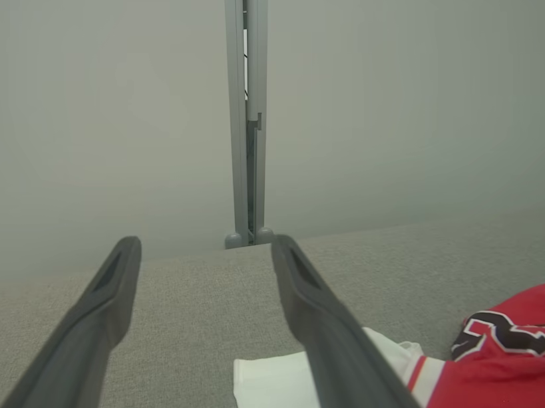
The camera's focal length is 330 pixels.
what's the real distance pixel (336, 92) to pixel (211, 190)
[1] 15.8 cm [2] 66.5 cm [3] 136.4 cm [4] 32.5 cm
[4]
Please tell me whether pixel (336, 92) or pixel (146, 312) is farther from the camera.
[1] pixel (146, 312) [2] pixel (336, 92)
[2]
Can you tell how far pixel (211, 190) is from the camera?
[1] 38.1 cm [2] 20.5 cm [3] 70.8 cm
[3]
Which of pixel (241, 11) and pixel (261, 405) is at the greater distance from the camera?
[1] pixel (261, 405) [2] pixel (241, 11)
[2]
